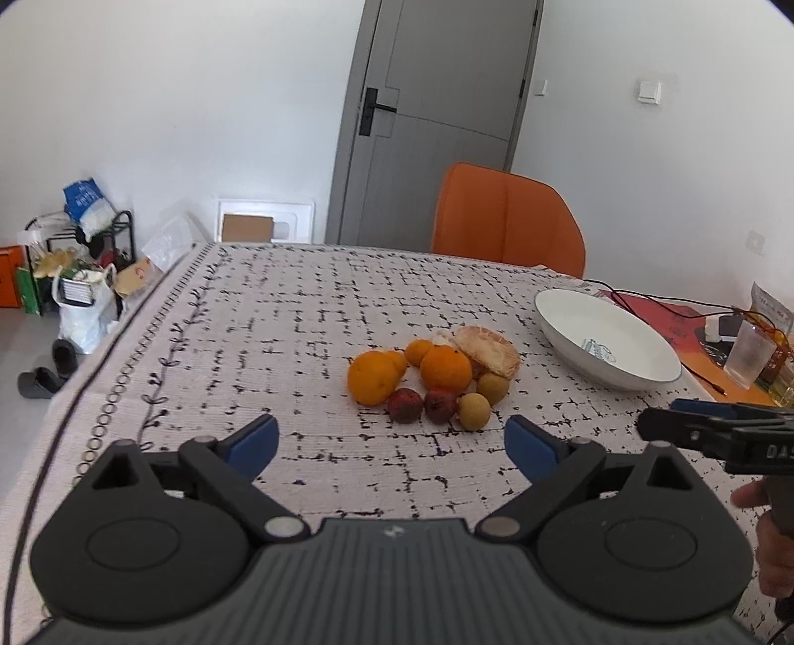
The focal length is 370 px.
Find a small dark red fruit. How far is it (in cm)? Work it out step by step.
Pixel: (403, 404)
Opposite edges: (387, 405), (422, 405)
Span in pixels = 422 - 387 = 35 px
Actual span ~ 2.5 cm
Depth = focal length * actual span / span in pixels = 370 * 2.5 / 35 = 26.4 cm
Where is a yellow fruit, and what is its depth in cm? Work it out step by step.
Pixel: (373, 377)
Opposite edges: (355, 399), (388, 356)
Span in pixels = sqrt((388 - 355)**2 + (399 - 356)**2) = 54 px
Actual span ~ 4.0 cm
Depth = focal length * actual span / span in pixels = 370 * 4.0 / 54 = 27.4 cm
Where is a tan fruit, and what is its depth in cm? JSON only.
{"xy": [492, 386], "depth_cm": 28.2}
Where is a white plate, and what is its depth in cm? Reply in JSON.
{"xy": [599, 339], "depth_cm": 43.4}
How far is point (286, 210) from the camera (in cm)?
162.1
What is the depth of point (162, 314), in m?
0.314
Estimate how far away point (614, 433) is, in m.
0.281
